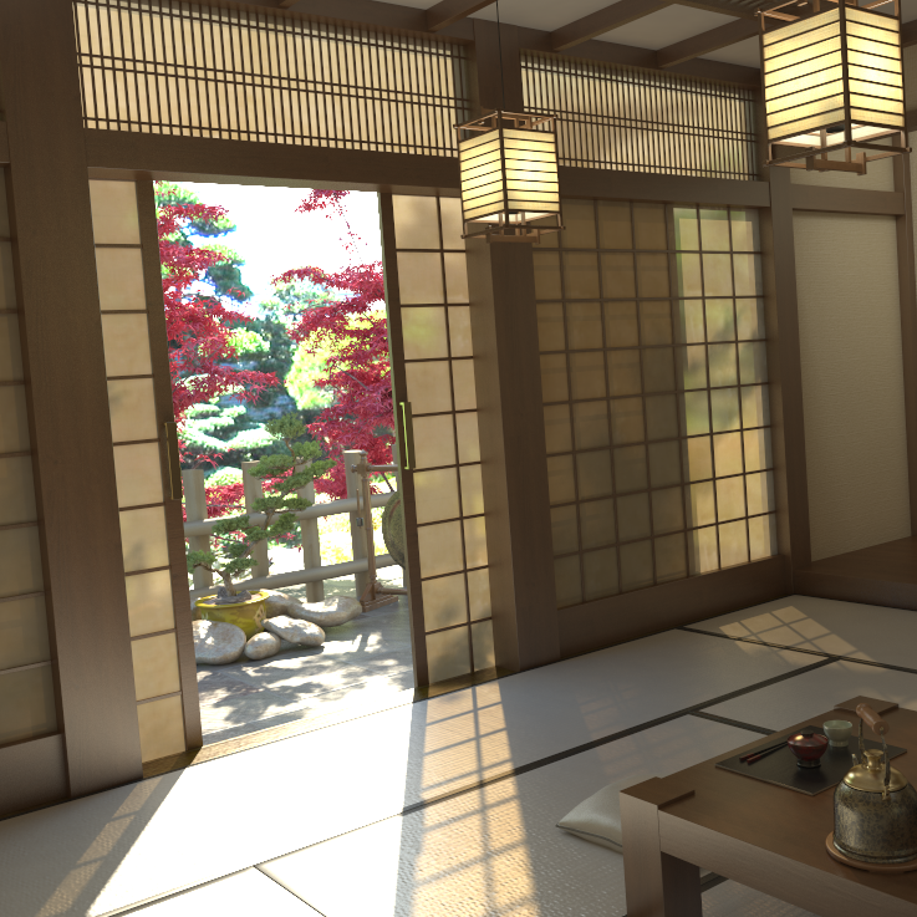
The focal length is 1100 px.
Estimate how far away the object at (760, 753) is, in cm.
289.8
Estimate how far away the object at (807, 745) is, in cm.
277.9
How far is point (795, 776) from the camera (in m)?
2.83
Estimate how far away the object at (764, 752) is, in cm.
288.4
